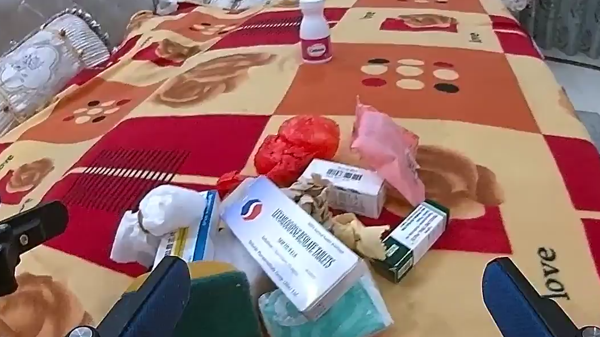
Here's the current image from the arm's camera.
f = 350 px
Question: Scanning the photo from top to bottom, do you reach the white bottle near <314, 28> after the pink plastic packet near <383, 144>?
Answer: no

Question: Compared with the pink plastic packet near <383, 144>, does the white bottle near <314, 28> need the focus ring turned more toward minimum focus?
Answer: no

